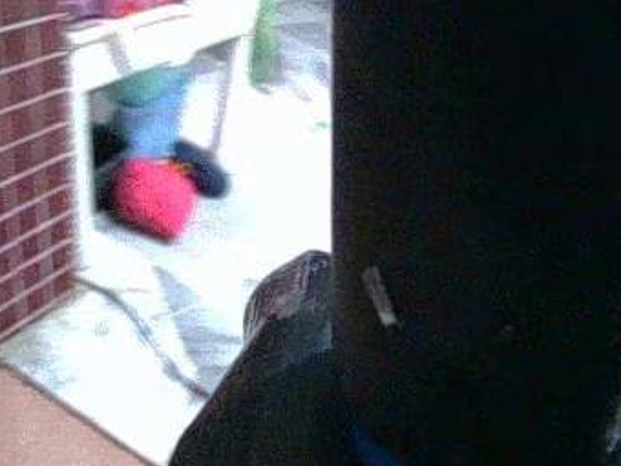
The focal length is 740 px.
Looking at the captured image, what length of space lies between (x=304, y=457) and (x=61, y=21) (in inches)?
37.09

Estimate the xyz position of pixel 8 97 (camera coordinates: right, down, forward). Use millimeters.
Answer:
(-347, -155, 892)

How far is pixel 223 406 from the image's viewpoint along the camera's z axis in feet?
0.213

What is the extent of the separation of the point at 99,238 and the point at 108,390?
33.5 cm

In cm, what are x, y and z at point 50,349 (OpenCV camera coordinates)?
(-36.6, 16.7, 107.8)

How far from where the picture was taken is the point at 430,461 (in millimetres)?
57

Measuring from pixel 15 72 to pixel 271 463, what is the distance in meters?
0.915

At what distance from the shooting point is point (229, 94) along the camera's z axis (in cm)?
137.7

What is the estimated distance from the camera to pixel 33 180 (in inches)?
38.87

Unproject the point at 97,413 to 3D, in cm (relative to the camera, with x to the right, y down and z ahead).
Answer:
(-28.1, 24.2, 100.6)

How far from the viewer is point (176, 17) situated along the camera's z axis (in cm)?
115.0

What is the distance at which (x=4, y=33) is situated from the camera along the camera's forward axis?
84.7 centimetres

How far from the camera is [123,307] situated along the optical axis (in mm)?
1164

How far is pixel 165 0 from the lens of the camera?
1132 millimetres

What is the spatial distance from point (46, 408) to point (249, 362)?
101.5cm

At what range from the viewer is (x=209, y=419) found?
2.55 inches
